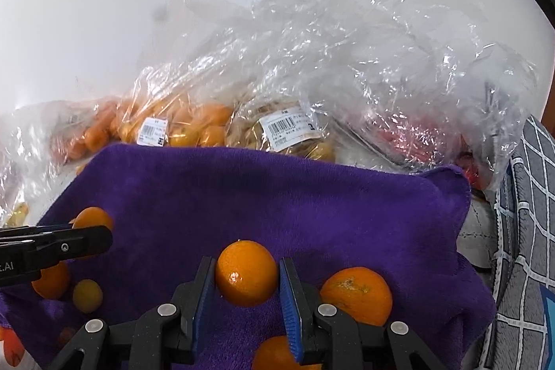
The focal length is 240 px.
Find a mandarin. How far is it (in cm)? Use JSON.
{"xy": [246, 274], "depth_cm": 10.6}
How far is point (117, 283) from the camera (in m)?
0.16
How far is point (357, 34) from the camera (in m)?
0.17
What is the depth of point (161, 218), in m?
0.20
